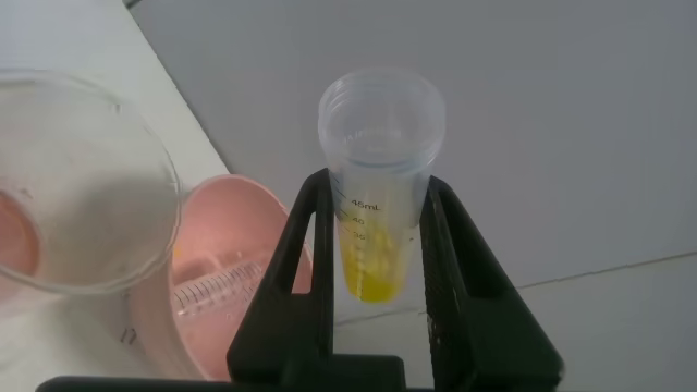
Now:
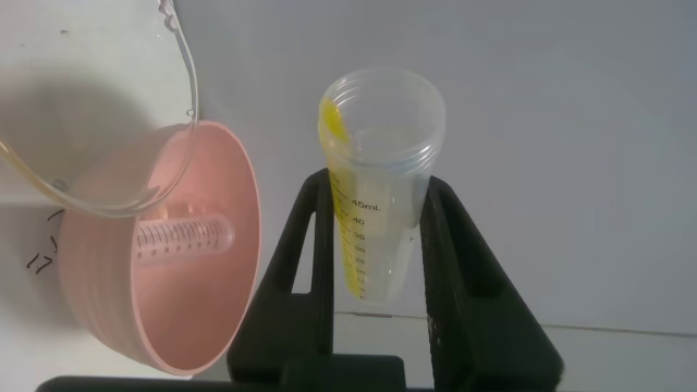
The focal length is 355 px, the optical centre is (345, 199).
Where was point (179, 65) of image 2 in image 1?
[200, 133]
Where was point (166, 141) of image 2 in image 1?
[182, 207]
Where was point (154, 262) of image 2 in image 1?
[221, 309]
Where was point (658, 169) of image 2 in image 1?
out of view
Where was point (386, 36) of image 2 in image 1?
[360, 32]
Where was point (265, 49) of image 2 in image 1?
[261, 91]
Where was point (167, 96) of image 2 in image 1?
[197, 163]
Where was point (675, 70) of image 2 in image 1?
out of view
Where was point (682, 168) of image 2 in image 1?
out of view
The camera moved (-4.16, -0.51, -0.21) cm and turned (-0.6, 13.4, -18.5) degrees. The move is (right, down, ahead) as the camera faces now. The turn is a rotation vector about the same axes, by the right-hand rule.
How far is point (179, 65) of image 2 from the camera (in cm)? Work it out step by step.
Match in image 1: (200, 133)
Lens distortion: small
With the camera's turn undone = (200, 133) rotated by (0.6, -13.4, 18.5) degrees = (127, 58)
Shift in x = 127 - 179 = -52 px
Pixels from centre = 127 - 345 = -218 px
Depth = (focal length * move right - pixels from centre * move ahead) / shift = (355 * (-4.16) - (-218) * (-0.21)) / (-52) = (-1476.8 - 45.78) / (-52) = -1522.58 / (-52) = 29.3 cm
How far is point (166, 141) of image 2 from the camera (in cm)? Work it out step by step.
Match in image 1: (182, 207)
Lens distortion: small
With the camera's turn undone = (182, 207) rotated by (0.6, -13.4, 18.5) degrees = (76, 129)
Shift in x = 76 - 166 = -90 px
Pixels from centre = 76 - 345 = -269 px
Depth = (focal length * move right - pixels from centre * move ahead) / shift = (355 * (-4.16) - (-269) * (-0.21)) / (-90) = (-1476.8 - 56.49) / (-90) = -1533.29 / (-90) = 17.0 cm
